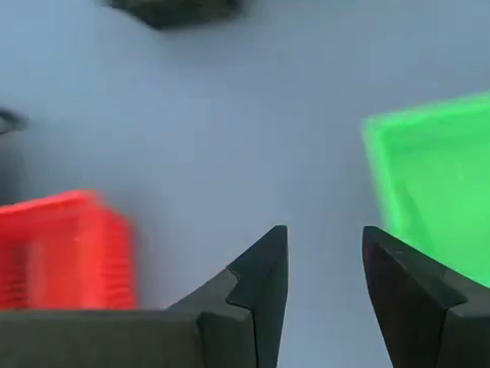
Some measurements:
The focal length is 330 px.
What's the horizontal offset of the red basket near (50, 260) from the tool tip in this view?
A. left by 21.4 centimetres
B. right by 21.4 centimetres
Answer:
A
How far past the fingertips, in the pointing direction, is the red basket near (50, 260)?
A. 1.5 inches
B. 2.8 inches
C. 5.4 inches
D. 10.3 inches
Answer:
C
